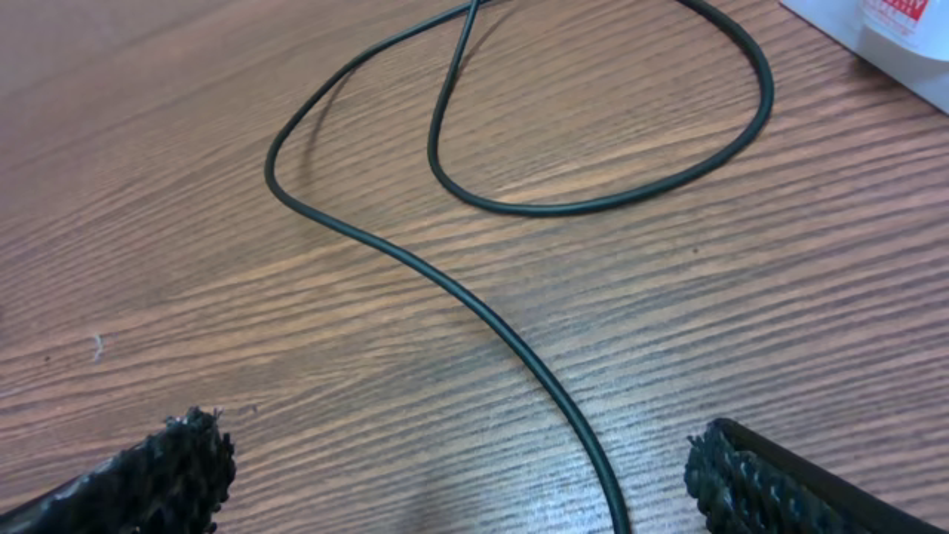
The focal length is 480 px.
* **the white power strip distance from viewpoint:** 17.6 cm
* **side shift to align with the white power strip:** 16.0 cm right
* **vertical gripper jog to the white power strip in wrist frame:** 6.5 cm up
